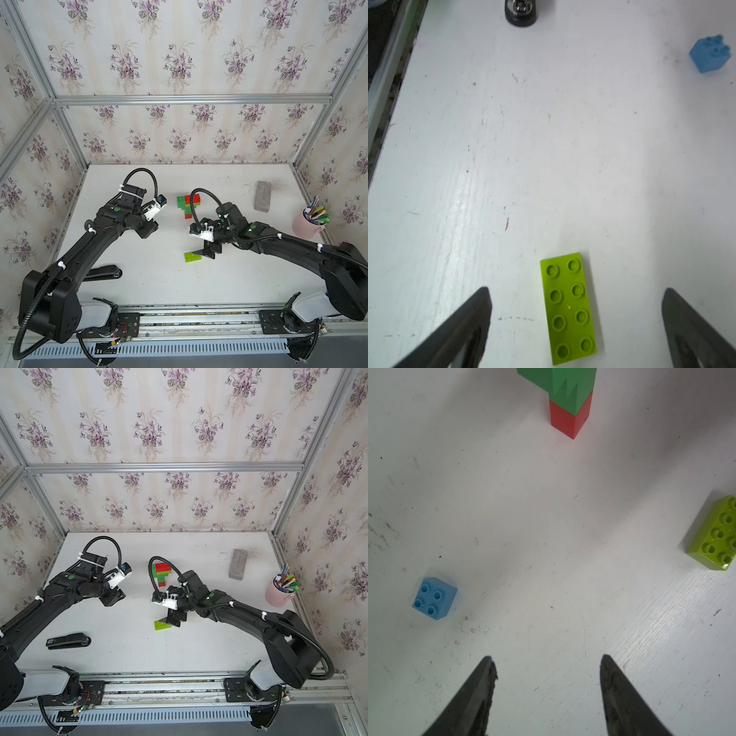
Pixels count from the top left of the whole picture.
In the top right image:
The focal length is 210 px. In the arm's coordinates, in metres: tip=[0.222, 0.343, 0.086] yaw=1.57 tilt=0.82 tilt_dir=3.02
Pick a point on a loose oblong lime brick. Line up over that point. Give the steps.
Loose oblong lime brick: pixel (569, 307)
Going straight down, the gripper lands at: (560, 285)
Gap right in the picture: about 0.007 m
Gap up in the picture: about -0.014 m
Picture right, in the arm's axes = (cos(yaw), sin(yaw)) = (cos(1.57), sin(1.57)) = (0.001, 1.000)
Picture up, in the arm's axes = (-sin(yaw), cos(yaw)) = (-1.000, 0.001)
Move = gap right * picture right + gap up * picture up = 0.007 * (0.001, 1.000) + (-0.014) * (-1.000, 0.001) = (0.014, 0.007) m
New position = tip + move = (0.222, 0.343) + (0.014, 0.007) = (0.236, 0.350) m
Distance to move = sqrt(0.014^2 + 0.007^2) = 0.016 m
Lined up to begin with (within 0.02 m)? 0.016 < 0.02, so yes
